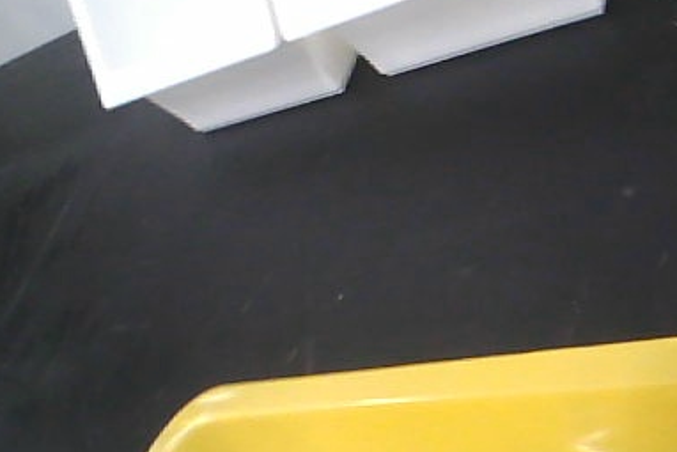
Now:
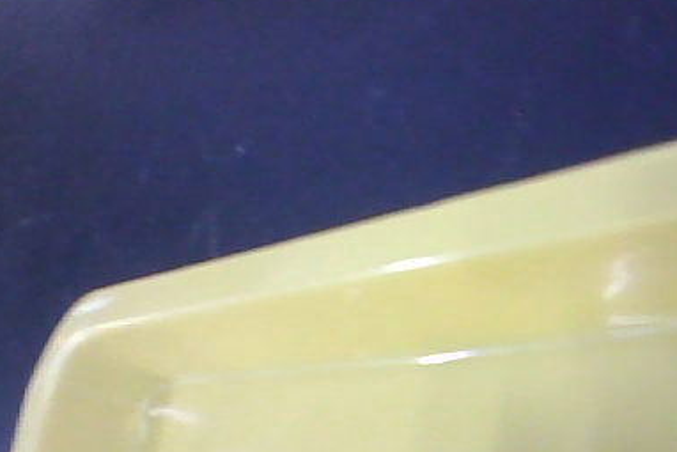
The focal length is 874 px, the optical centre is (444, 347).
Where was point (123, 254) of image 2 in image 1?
[217, 365]
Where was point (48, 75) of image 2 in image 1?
[158, 213]
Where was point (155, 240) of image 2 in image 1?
[250, 357]
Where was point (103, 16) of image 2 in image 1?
[219, 176]
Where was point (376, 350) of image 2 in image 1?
out of view
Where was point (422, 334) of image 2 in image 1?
[493, 448]
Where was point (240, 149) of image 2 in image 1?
[338, 296]
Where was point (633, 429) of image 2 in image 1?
out of view
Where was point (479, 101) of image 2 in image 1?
[546, 289]
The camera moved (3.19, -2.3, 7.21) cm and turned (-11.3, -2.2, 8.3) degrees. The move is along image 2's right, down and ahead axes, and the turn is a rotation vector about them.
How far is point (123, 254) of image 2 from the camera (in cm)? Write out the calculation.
In image 1: (217, 365)
Lens distortion: small
Corrected for the turn = (217, 365) rotated by (11.3, 2.2, -8.3) degrees = (242, 223)
Shift in x = 242 - 123 = 119 px
Pixels from centre = 242 - 444 = -202 px
Depth = (focal length * move right - pixels from centre * move ahead) / shift = (874 * 3.19 - (-202) * 7.21) / 119 = (2788.06 - (-1456.42)) / 119 = 4244.48 / 119 = 35.7 cm
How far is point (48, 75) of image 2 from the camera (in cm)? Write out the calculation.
In image 1: (158, 213)
Lens distortion: small
Corrected for the turn = (158, 213) rotated by (11.3, 2.2, -8.3) degrees = (153, 75)
Shift in x = 153 - 48 = 105 px
Pixels from centre = 153 - 444 = -291 px
Depth = (focal length * move right - pixels from centre * move ahead) / shift = (874 * 3.19 - (-291) * 7.21) / 105 = (2788.06 - (-2098.11)) / 105 = 4886.17 / 105 = 46.5 cm
